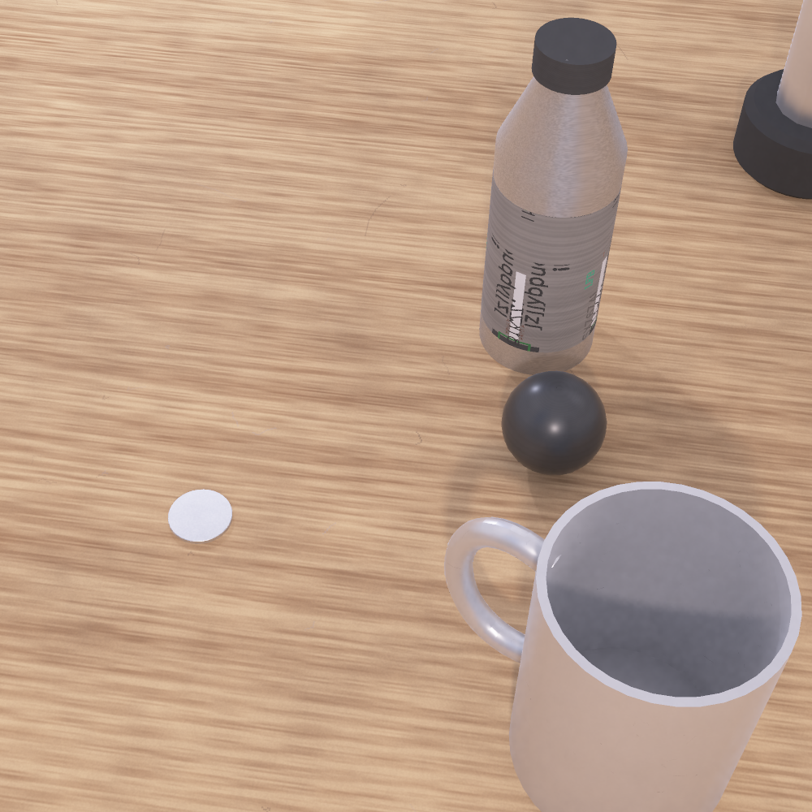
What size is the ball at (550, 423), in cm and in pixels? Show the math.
Actual size ≈ 4.2 cm
Edges: (501, 423), (606, 423)
Size in the image = 606 − 501 = 105 px
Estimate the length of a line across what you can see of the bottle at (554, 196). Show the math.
Actual size ≈ 5.1 cm
Edges: (491, 185), (617, 207)
Size in the image = √((617 − 491)² + (207 − 185)²) = 128 px
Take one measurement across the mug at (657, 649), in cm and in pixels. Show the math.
Actual size ≈ 9.6 cm
Edges: (516, 683), (801, 616)
Size in the image = √((801 − 516)² + (683 − 616)²) = 293 px
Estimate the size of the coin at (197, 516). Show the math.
Actual size ≈ 2.6 cm
Edges: (168, 516), (232, 516)
Size in the image = 232 − 168 = 64 px
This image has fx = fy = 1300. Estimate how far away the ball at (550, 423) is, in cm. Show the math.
Distance from the camera = focal length × actual size ÷ size in the image = 1300 × 4.2 ÷ 105 = 52.0 cm
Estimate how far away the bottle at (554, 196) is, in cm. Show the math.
Distance from the camera = focal length × actual size ÷ size in the image = 1300 × 5.1 ÷ 128 = 51.8 cm
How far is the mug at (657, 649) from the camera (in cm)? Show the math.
Distance from the camera = focal length × actual size ÷ size in the image = 1300 × 9.6 ÷ 293 = 42.6 cm
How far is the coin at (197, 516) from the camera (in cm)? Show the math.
Distance from the camera = focal length × actual size ÷ size in the image = 1300 × 2.6 ÷ 64 = 52.8 cm
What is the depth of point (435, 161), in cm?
67.2
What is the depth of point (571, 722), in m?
0.390
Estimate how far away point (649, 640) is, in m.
0.474
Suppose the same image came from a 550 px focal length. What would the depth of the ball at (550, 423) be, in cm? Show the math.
Distance from the camera = focal length × actual size ÷ size in the image = 550 × 4.2 ÷ 105 = 22.0 cm
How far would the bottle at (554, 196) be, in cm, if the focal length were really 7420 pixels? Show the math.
Distance from the camera = focal length × actual size ÷ size in the image = 7420 × 5.1 ÷ 128 = 295.6 cm
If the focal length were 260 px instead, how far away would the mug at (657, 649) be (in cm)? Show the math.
Distance from the camera = focal length × actual size ÷ size in the image = 260 × 9.6 ÷ 293 = 8.5 cm
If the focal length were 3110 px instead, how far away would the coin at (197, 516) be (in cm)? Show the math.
Distance from the camera = focal length × actual size ÷ size in the image = 3110 × 2.6 ÷ 64 = 126.3 cm
